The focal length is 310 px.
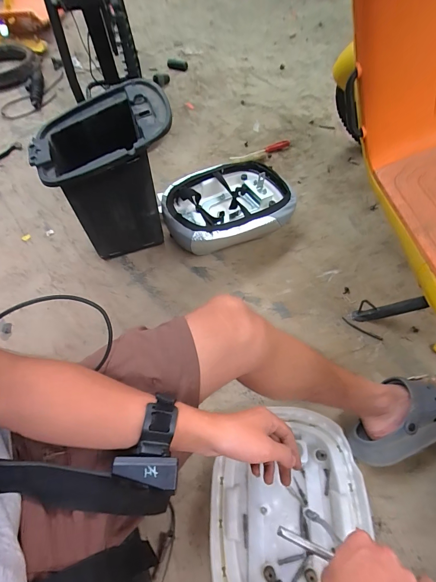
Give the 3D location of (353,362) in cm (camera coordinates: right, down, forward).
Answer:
(31.2, 16.4, 71.0)

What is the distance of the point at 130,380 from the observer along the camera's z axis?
0.39 meters

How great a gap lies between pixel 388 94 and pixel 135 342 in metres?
0.72

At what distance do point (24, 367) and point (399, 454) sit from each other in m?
0.61

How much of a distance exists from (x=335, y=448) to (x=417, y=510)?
167 mm

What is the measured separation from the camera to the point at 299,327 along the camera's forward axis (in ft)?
2.49

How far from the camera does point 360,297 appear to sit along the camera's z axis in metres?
0.80

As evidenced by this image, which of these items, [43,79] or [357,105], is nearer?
[357,105]

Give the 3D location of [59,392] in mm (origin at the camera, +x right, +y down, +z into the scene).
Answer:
(-165, 105, 321)

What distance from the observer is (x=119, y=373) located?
0.39m

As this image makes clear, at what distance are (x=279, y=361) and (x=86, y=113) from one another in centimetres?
65.9

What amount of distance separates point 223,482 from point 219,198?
0.70 metres

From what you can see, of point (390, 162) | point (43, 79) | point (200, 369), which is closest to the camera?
point (200, 369)

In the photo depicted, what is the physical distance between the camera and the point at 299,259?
857 millimetres

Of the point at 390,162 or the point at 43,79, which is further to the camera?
the point at 43,79

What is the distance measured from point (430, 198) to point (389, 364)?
1.212ft

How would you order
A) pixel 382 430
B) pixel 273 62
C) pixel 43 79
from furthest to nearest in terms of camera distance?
1. pixel 273 62
2. pixel 43 79
3. pixel 382 430

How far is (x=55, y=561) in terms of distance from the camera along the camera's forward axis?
0.28 m

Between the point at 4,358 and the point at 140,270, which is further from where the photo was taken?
the point at 140,270

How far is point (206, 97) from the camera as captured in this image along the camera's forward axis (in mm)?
1232

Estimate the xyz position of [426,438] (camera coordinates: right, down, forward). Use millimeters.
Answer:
(372, 264, 549)

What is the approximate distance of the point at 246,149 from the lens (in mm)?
1099

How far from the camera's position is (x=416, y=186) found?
2.186 ft
